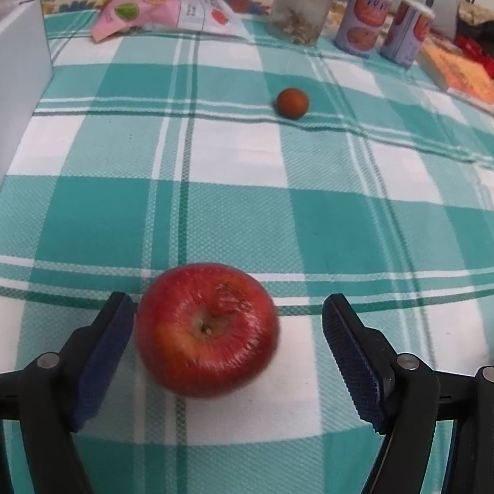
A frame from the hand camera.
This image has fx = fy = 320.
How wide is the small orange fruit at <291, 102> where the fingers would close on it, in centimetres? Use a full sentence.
The physical width of the small orange fruit at <291, 102> comes out to 3 centimetres.
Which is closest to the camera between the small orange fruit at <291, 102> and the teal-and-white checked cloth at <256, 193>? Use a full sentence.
The small orange fruit at <291, 102> and the teal-and-white checked cloth at <256, 193> differ in depth, and the closer of them is the teal-and-white checked cloth.
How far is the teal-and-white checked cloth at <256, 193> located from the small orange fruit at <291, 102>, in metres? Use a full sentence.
The actual distance between the teal-and-white checked cloth at <256, 193> and the small orange fruit at <291, 102> is close to 0.11 metres.
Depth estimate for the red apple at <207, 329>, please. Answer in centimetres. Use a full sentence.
The camera is separated from the red apple at <207, 329> by 13 centimetres.
